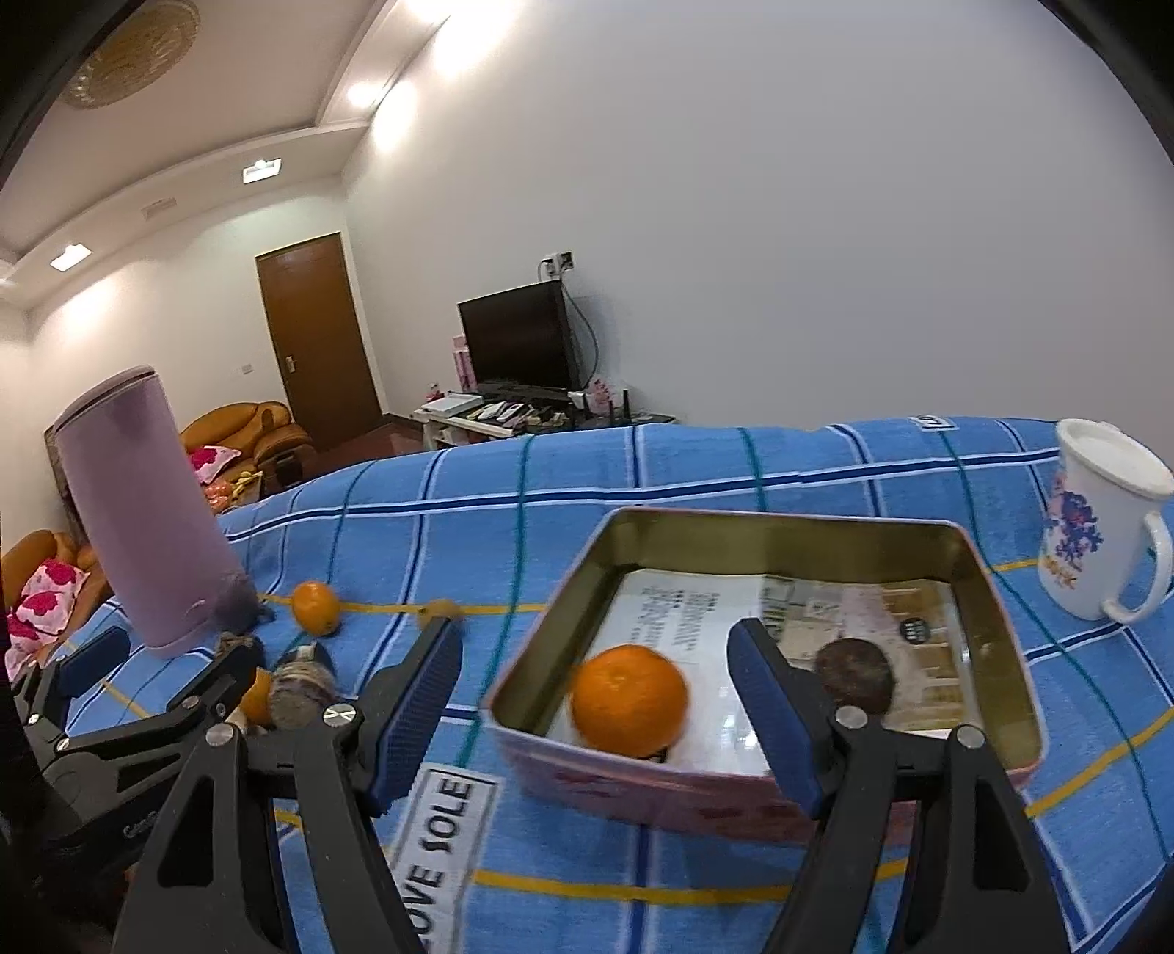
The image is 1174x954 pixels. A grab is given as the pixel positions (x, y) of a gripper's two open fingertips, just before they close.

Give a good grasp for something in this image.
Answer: [[289, 637], [352, 597]]

